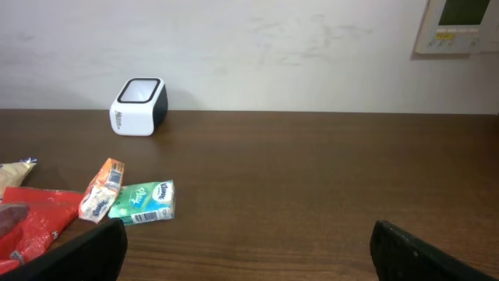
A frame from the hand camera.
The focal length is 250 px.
Q1. If I'm looking through this camera, how far away is the packet located at (x=144, y=204)? Answer in cm. Round it. Digits only.
A1. 31

Q2. how long is the packet located at (x=144, y=204) actually, not in the image
Answer in cm. Round it. Digits only.
A2. 7

